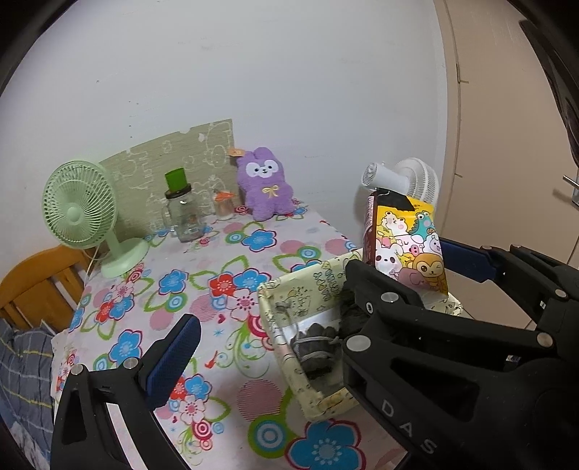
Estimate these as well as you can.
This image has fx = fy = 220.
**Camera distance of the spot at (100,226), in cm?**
35.5 cm

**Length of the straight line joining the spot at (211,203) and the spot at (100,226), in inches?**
14.0 in

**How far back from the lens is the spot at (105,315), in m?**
0.338 m

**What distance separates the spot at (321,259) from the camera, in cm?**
43.7 cm

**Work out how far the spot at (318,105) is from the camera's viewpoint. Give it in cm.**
60.8 cm

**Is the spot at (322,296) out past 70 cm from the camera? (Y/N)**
N

